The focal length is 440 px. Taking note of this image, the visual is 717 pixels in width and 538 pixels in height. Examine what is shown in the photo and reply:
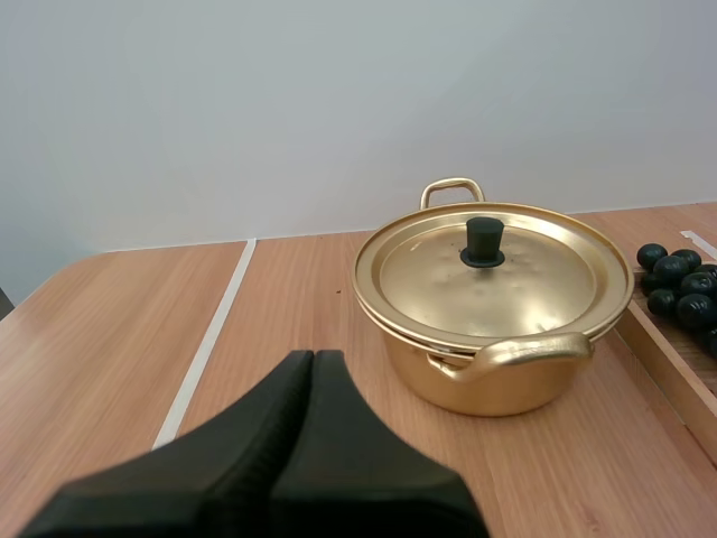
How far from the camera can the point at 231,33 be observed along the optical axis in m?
0.39

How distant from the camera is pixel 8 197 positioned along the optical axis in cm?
47.8

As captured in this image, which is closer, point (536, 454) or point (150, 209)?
point (536, 454)

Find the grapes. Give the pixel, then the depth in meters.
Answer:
(678, 286), 0.301 meters

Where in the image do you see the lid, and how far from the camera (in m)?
(493, 275), 0.264 m

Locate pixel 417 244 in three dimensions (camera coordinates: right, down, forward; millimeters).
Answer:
(37, -17, 320)

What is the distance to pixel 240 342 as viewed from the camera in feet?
1.16

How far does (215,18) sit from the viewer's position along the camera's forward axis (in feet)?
1.26

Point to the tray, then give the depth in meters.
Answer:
[672, 359], 0.261 meters

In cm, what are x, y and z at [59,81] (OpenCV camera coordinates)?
(-29.2, -17.8, 41.1)

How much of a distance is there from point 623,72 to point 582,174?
0.335 ft

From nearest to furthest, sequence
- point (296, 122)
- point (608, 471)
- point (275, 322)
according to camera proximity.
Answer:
point (608, 471), point (275, 322), point (296, 122)

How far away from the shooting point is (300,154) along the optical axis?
454 millimetres

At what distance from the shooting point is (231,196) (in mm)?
481

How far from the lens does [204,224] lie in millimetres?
500

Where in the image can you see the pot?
(493,376)

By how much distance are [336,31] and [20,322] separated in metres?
0.40

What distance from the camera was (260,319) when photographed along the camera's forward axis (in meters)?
0.38

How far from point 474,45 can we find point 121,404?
1.365ft

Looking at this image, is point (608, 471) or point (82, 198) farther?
point (82, 198)

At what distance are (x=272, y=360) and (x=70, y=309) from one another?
0.773 ft
